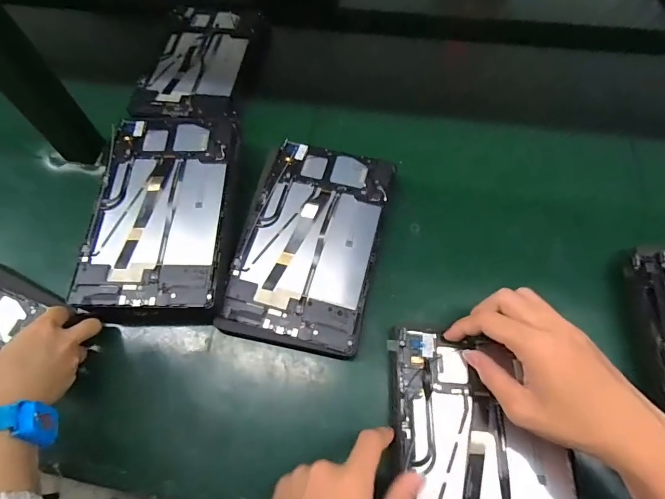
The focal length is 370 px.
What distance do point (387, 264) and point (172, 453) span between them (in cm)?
30.5

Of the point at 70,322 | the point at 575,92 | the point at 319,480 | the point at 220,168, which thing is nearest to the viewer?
the point at 319,480

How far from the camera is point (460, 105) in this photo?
2.270 ft

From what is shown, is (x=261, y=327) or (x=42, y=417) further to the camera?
(x=261, y=327)

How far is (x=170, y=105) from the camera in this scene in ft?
1.70

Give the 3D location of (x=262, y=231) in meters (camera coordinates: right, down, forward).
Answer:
(-0.084, -0.021, 0.431)

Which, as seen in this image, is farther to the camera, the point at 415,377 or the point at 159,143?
the point at 159,143

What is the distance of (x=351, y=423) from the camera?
0.38 m

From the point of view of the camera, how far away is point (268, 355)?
0.40 meters

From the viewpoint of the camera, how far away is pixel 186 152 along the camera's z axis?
1.446ft

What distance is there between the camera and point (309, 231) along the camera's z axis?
1.401ft

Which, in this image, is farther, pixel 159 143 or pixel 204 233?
pixel 159 143

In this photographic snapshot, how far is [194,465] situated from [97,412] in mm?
125

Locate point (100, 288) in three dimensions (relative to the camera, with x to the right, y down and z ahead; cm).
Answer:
(-23.8, 4.0, 36.6)

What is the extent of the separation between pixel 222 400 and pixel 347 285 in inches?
7.12

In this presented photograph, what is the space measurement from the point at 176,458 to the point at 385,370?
232 millimetres

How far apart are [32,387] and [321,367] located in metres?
0.26

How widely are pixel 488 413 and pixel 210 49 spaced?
614mm

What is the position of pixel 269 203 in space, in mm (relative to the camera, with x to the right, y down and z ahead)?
(-77, -55, 444)

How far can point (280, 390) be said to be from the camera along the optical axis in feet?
1.28

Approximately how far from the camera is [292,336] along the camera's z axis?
1.242ft

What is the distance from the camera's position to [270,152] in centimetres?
47.7

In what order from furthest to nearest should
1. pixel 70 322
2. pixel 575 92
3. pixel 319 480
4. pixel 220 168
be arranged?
pixel 575 92 > pixel 220 168 > pixel 70 322 > pixel 319 480
